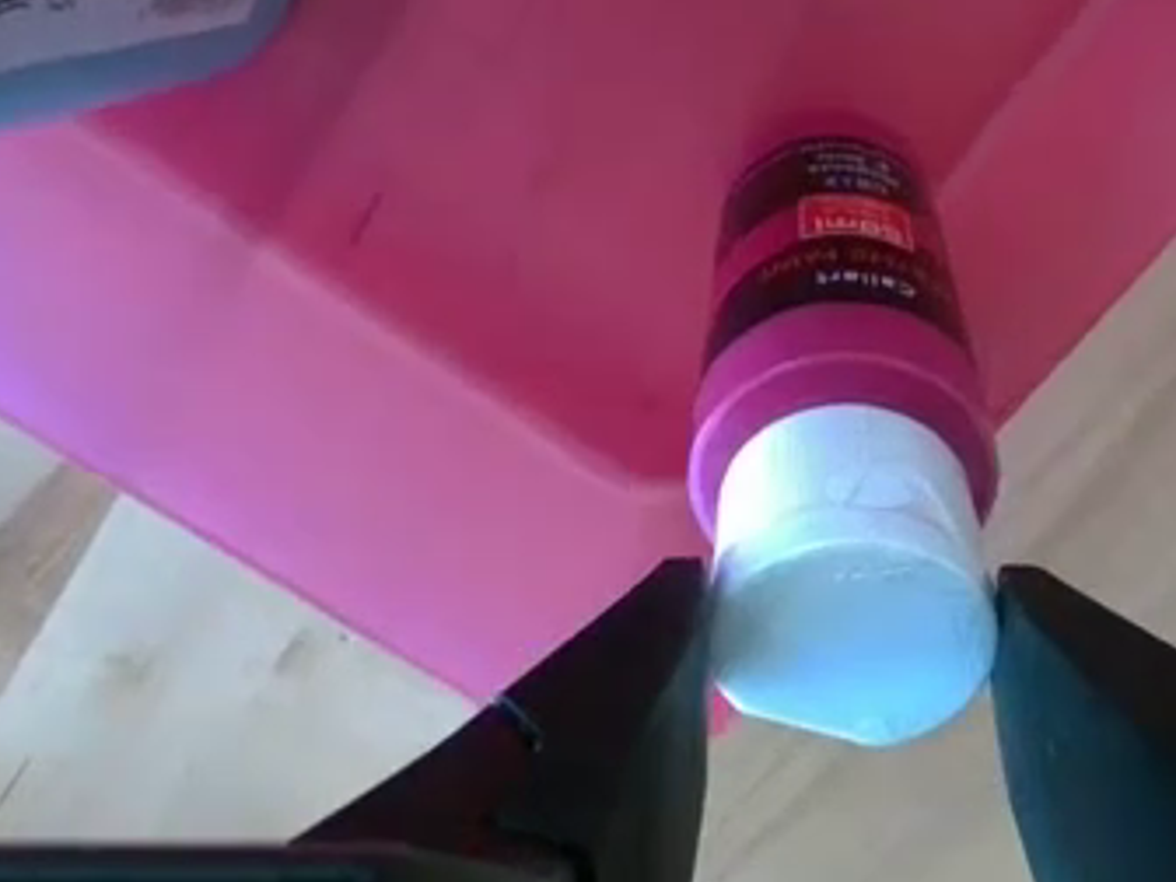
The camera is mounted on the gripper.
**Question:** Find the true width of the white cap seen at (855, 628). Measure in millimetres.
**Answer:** About 24 mm.

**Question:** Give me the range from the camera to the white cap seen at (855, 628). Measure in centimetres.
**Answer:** About 10.1 cm.

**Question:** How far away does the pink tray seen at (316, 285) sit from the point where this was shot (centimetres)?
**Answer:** About 20.4 cm.

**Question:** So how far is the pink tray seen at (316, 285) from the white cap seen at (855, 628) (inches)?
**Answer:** About 5.6 in.

